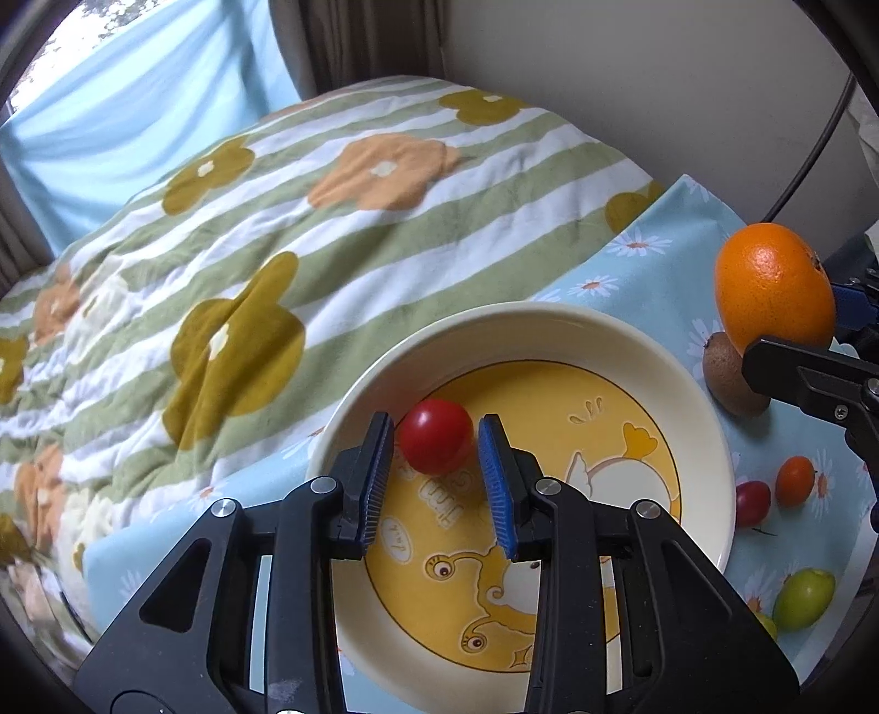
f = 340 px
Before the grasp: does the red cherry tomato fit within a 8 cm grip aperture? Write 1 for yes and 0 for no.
1
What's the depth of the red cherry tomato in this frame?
13.2 cm
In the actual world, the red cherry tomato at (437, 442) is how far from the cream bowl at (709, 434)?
13.7 cm
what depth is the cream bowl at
12.3 cm
